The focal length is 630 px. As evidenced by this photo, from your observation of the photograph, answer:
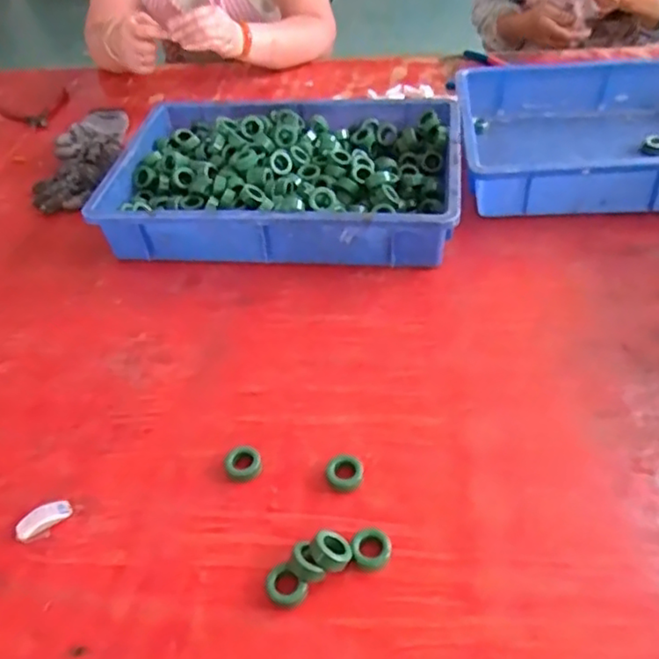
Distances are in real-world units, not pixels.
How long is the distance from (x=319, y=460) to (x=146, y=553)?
161mm

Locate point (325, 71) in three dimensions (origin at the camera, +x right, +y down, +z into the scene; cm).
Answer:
(-0.7, -46.5, 114.4)

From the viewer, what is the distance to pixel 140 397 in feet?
2.066

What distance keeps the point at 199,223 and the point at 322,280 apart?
15.9 centimetres

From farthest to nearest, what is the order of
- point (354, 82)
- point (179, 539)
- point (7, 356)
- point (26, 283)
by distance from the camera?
point (354, 82), point (26, 283), point (7, 356), point (179, 539)

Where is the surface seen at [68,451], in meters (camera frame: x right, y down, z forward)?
(-0.241, 0.112, 0.586)

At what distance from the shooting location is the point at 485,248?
0.750 m

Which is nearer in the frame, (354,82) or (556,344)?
(556,344)

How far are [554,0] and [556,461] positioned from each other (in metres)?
1.080

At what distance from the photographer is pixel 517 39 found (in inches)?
52.70

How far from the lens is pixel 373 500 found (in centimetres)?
52.6

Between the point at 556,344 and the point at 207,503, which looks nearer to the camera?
the point at 207,503

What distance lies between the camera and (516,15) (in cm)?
131.4

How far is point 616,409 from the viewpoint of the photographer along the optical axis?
566 millimetres

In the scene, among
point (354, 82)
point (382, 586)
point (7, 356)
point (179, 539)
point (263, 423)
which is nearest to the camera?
point (382, 586)

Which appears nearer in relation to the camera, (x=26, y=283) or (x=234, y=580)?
(x=234, y=580)

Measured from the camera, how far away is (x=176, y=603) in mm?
478

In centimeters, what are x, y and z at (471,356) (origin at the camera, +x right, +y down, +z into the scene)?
(14.2, 2.7, 63.3)

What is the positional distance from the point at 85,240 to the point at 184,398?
1.128 ft

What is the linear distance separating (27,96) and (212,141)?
0.548 metres

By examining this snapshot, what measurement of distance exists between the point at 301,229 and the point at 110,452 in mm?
315

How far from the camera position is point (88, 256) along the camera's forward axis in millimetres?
814

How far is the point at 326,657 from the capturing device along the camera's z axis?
0.442 m
